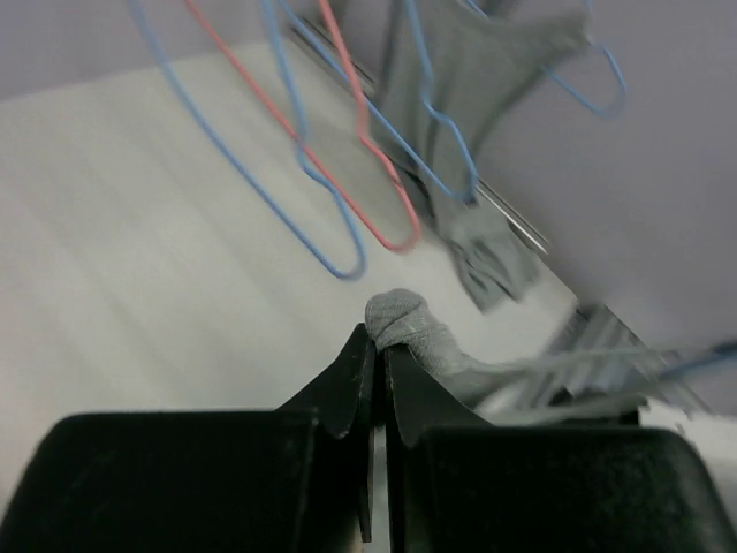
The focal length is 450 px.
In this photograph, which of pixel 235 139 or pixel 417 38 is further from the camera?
pixel 235 139

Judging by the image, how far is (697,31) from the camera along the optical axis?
50.5cm

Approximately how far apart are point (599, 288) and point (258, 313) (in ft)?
1.86

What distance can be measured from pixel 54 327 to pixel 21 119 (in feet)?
0.94

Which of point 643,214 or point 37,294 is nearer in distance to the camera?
point 37,294

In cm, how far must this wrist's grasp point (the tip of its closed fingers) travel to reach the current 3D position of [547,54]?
39.6

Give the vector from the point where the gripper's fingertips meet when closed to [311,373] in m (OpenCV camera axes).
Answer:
(-0.075, 0.094, 0.378)

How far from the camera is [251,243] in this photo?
1.913ft

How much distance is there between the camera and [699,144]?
22.00 inches

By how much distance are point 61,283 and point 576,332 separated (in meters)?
0.72

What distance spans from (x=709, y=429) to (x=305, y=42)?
0.82 m

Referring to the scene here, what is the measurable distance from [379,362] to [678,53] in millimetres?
615

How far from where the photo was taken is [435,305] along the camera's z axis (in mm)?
646

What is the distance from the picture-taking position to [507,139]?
28.57 inches

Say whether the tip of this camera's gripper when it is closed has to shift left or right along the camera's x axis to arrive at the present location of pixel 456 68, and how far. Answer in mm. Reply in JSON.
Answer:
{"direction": "right", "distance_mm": 92}

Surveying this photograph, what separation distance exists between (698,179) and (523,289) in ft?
0.90

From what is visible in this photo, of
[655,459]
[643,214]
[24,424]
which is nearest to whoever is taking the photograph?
[655,459]

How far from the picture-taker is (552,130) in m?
0.67

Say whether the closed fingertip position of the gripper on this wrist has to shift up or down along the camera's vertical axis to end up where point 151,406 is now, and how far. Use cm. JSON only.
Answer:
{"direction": "down", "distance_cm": 11.0}

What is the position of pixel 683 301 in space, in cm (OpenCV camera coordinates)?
(47.1, 3.7, 67.8)

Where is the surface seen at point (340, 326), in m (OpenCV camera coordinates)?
(-0.043, 0.063, 0.572)

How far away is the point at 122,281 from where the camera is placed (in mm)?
497

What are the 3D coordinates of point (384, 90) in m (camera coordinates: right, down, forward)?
(0.013, -0.257, 0.617)

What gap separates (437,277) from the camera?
675mm

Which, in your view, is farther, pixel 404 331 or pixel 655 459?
pixel 404 331

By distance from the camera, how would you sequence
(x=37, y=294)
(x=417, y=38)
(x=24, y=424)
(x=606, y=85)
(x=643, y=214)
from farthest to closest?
1. (x=643, y=214)
2. (x=606, y=85)
3. (x=417, y=38)
4. (x=37, y=294)
5. (x=24, y=424)

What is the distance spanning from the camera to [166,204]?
1.854ft
